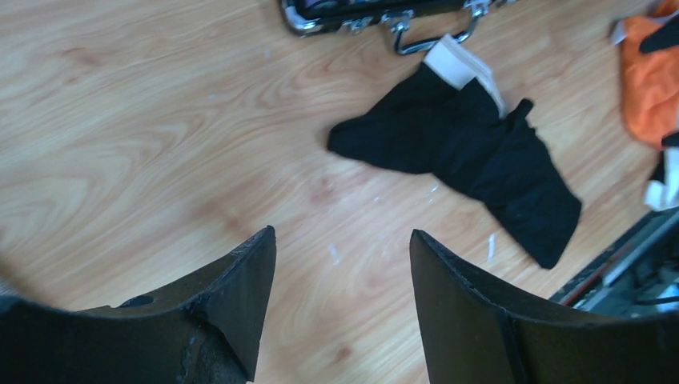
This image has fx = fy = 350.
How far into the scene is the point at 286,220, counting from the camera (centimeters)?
33.0 cm.

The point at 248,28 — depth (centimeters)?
I'd say 31.0 cm.

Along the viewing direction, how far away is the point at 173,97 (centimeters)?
The depth is 29.2 cm.

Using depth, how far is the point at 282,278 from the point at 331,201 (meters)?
Approximately 0.088 m.

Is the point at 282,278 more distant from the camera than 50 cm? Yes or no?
no

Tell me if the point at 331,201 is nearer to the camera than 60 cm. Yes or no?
yes

